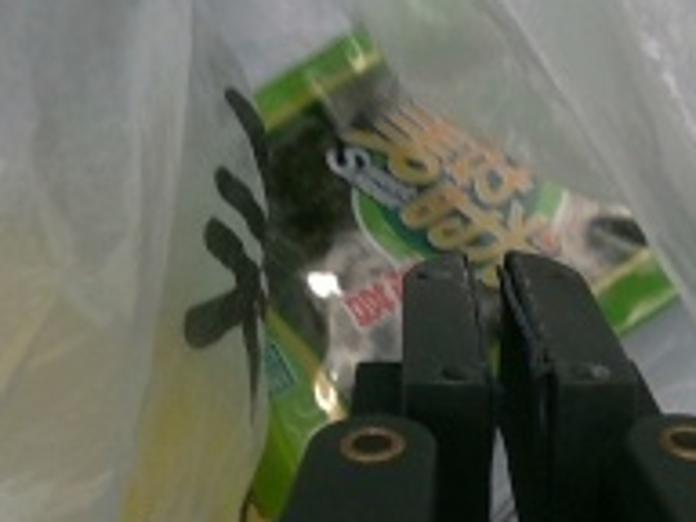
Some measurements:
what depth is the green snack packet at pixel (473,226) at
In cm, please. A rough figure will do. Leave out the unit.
18
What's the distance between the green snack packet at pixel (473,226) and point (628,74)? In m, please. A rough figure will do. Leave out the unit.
0.06
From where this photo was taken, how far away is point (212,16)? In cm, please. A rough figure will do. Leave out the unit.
25
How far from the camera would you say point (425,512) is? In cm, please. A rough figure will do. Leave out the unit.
6
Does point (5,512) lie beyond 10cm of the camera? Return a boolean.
true
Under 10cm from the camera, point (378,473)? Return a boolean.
true
